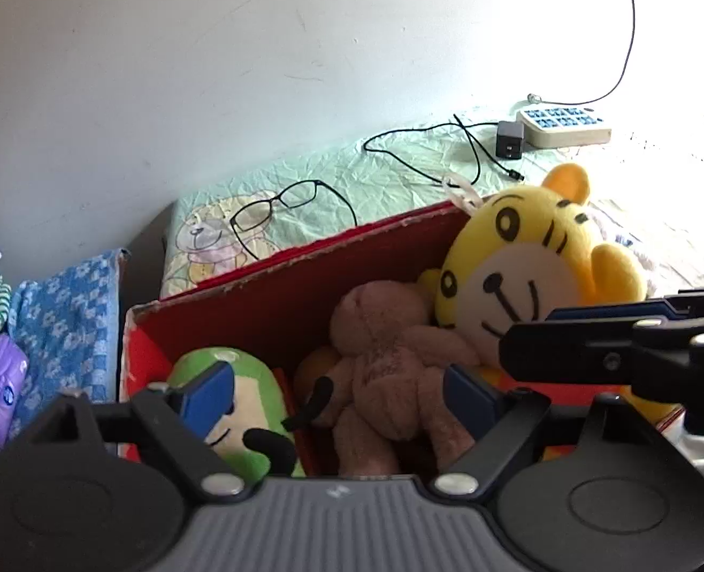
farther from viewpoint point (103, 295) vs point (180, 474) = Point (103, 295).
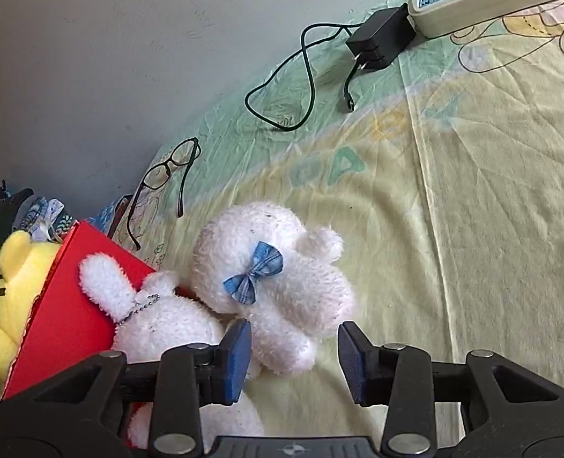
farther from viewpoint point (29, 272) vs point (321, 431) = Point (29, 272).
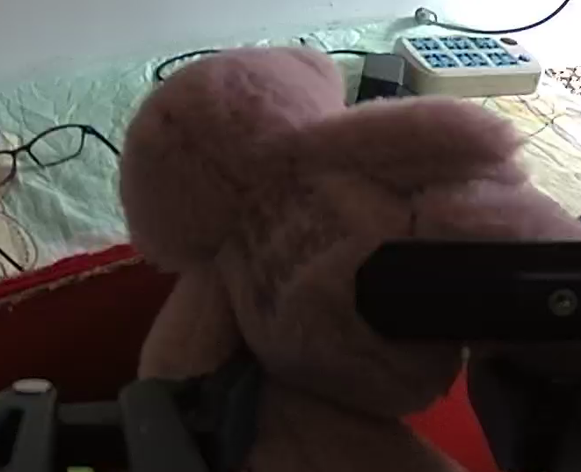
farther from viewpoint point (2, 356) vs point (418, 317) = Point (2, 356).
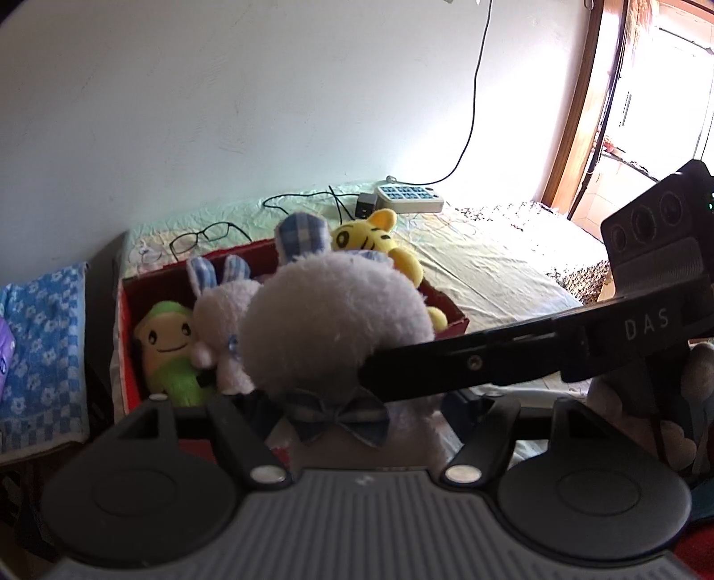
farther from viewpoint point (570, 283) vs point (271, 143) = Point (570, 283).
